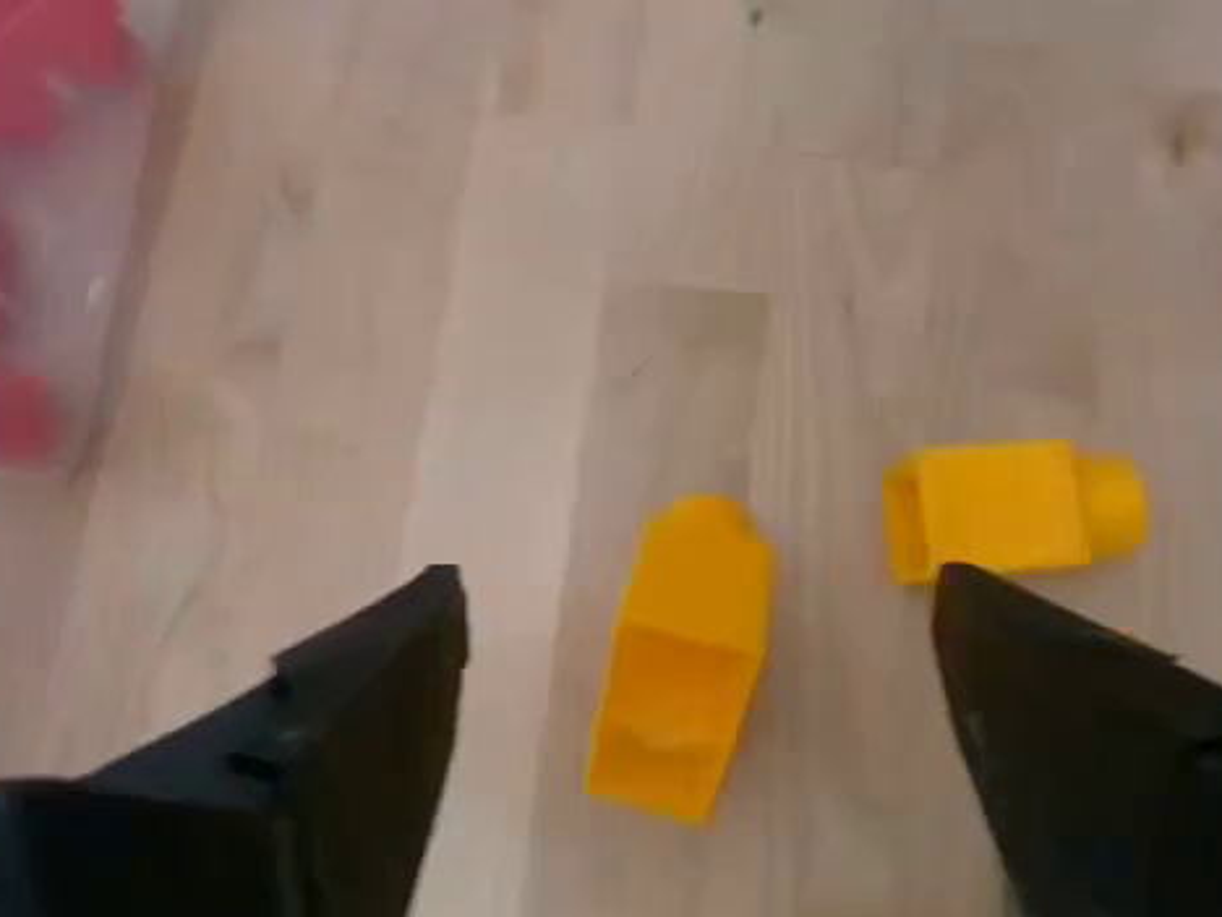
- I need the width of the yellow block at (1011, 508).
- I'd say 3.0 cm.
